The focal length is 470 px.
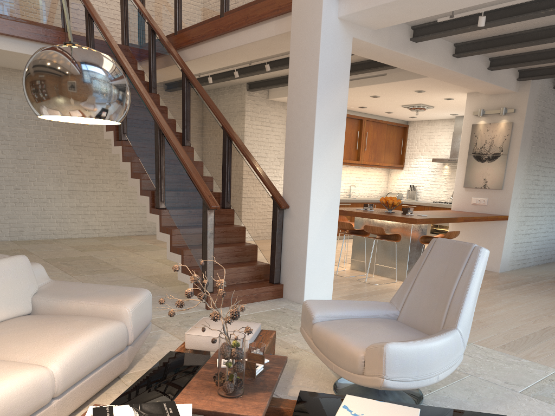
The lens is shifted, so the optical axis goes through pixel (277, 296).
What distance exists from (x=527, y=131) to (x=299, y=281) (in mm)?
4770

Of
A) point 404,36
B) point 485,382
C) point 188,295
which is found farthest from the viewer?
point 404,36

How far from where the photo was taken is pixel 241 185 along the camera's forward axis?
5655 millimetres

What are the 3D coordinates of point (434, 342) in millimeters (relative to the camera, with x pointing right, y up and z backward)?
(866, -253, -2600)

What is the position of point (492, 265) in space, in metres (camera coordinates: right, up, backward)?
(3.52, 0.51, -7.74)

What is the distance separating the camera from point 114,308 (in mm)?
3077

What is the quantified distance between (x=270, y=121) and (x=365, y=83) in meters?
2.51

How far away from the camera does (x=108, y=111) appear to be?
1.46 meters

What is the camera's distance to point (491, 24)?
467 centimetres

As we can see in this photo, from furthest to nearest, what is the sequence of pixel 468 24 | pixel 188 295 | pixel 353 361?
pixel 468 24, pixel 353 361, pixel 188 295

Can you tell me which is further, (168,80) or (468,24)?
(168,80)

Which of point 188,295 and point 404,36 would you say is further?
point 404,36

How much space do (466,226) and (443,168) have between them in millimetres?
3677

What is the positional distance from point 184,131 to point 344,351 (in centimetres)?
478

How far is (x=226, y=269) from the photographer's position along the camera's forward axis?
16.8 ft

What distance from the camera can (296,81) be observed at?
15.8 feet

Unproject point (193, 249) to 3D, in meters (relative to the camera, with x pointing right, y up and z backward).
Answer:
(-0.88, 0.48, -4.94)

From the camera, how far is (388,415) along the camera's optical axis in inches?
77.9

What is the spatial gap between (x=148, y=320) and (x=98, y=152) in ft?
22.5

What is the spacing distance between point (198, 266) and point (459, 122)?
7943 mm

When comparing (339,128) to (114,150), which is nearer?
(339,128)

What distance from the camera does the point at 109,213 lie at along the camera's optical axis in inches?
371

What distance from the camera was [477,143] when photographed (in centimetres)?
766
